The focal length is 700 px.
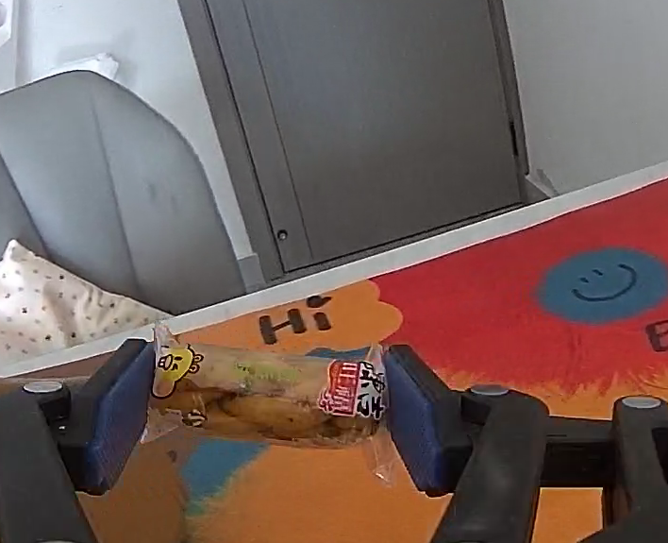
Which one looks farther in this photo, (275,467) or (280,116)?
(280,116)

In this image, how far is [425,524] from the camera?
0.32 metres

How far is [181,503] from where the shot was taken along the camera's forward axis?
1.037ft

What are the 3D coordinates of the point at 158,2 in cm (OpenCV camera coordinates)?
(-44.7, -69.0, 168.7)

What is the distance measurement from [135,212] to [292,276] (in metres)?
1.16

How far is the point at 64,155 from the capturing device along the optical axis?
894 mm

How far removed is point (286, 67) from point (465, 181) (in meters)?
0.64

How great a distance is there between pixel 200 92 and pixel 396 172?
603 mm

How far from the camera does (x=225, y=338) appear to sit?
501 mm

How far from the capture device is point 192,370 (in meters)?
0.13

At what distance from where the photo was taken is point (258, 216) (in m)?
1.99

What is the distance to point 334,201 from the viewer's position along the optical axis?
2015 millimetres

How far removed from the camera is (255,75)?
71.46 inches

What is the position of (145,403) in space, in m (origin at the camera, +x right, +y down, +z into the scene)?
(-0.033, 0.024, 0.122)

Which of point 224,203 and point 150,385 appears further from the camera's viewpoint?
point 224,203

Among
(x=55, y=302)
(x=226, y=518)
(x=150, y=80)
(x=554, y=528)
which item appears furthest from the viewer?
(x=150, y=80)

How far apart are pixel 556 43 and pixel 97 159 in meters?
1.18

